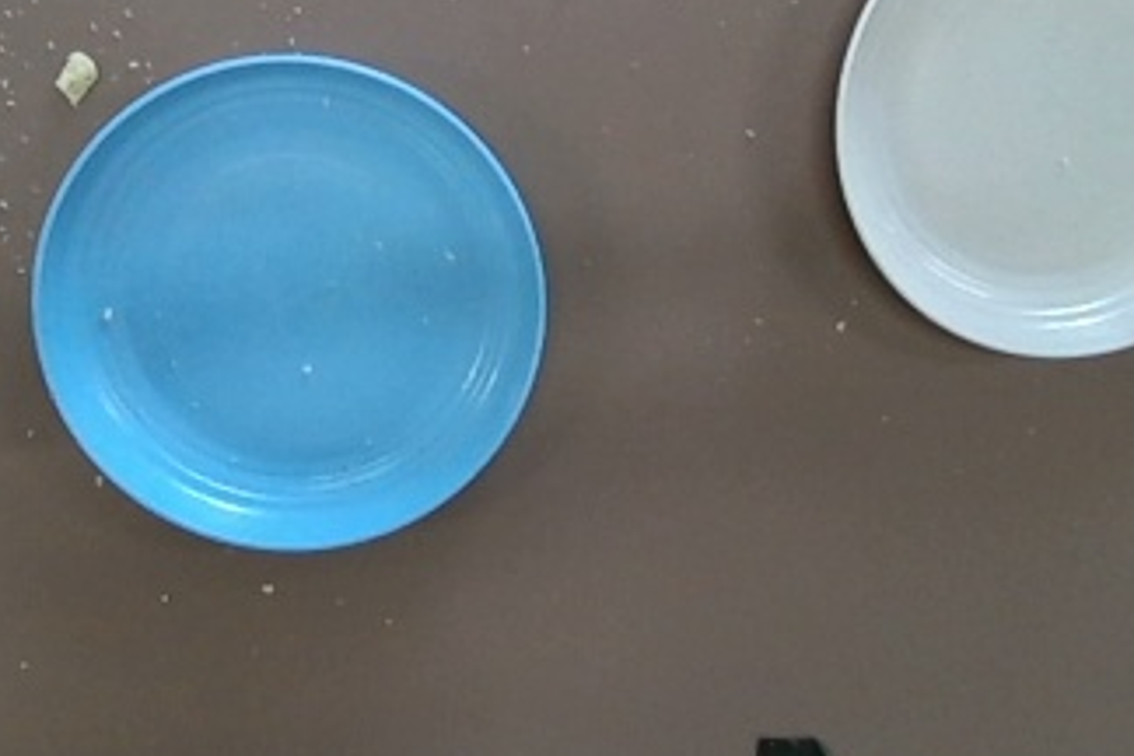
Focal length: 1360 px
The blue plate: how wide? Answer in a sentence.
I'd put it at 19.8 cm.
depth from camera for the blue plate
Answer in a sentence.
I'd say 54.2 cm.
